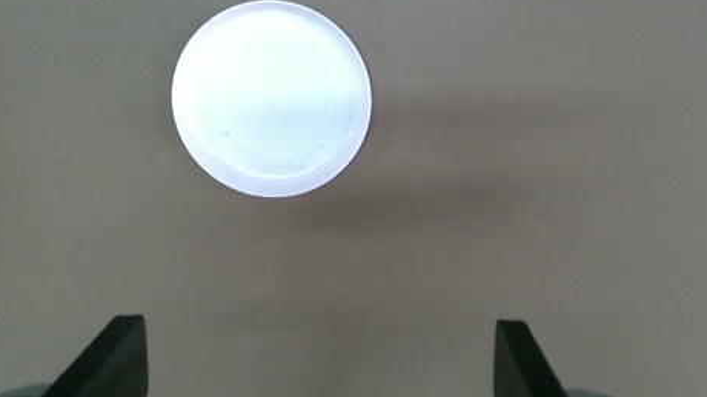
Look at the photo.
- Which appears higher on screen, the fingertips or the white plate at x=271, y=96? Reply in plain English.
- The white plate at x=271, y=96 is higher in the picture.
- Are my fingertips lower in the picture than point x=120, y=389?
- No.
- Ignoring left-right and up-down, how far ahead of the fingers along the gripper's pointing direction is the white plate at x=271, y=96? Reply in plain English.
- 40.1 cm in the pointing direction.
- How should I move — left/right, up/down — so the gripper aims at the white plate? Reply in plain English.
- Move 7.3 cm to the left and 3.4 cm up to align with the white plate.
